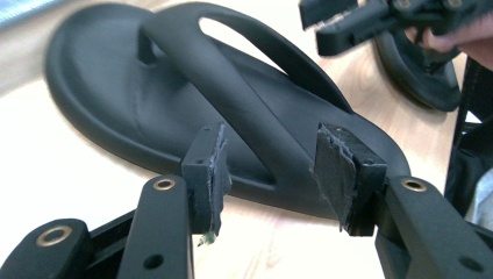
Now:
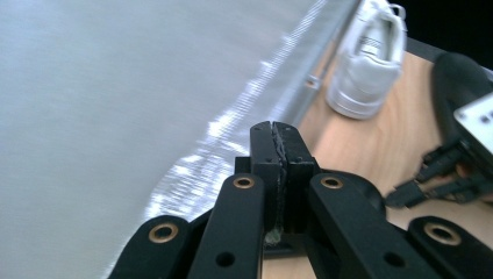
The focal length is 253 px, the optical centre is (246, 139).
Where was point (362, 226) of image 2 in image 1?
on the gripper
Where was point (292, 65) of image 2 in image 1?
out of view
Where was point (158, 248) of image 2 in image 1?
on the gripper
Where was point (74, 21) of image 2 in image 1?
out of view
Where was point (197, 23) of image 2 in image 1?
out of view
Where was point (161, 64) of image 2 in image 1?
out of view
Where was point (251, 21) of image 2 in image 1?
out of view
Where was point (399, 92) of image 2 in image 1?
out of view
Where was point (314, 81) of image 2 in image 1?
out of view
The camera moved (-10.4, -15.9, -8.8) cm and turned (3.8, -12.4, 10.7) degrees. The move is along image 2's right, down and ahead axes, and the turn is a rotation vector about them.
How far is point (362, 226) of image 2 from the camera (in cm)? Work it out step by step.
In image 1: it moves with the camera, so can't triangulate
Estimated depth ≈ 5.7 cm
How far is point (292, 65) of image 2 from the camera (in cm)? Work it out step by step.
In image 1: out of view, so can't triangulate
Estimated depth ≈ 16.6 cm
